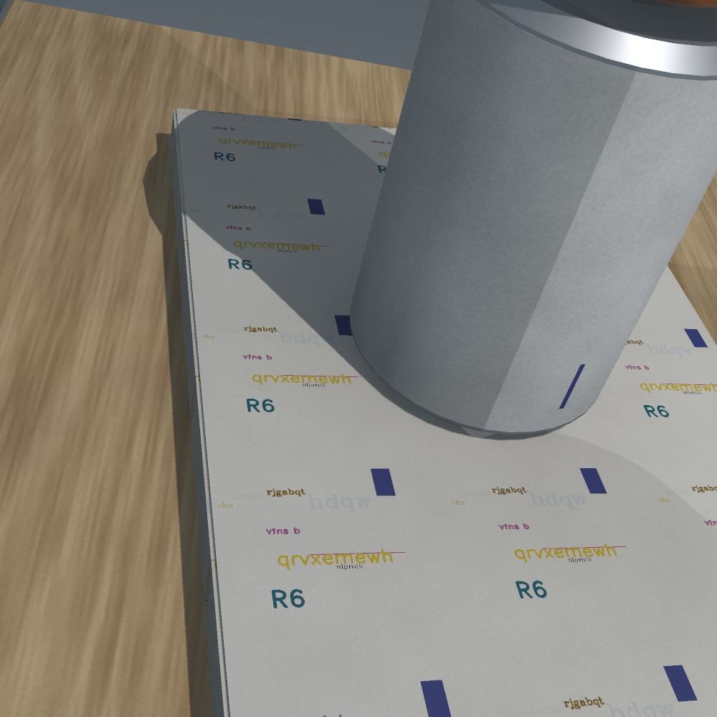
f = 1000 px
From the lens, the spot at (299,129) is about 35.3 centimetres away.
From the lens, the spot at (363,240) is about 31.2 centimetres away.
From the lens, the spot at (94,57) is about 39.1 centimetres away.
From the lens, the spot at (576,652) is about 21.8 centimetres away.
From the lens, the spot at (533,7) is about 19.1 centimetres away.
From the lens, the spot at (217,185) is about 31.8 centimetres away.
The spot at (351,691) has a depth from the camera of 20.0 centimetres.
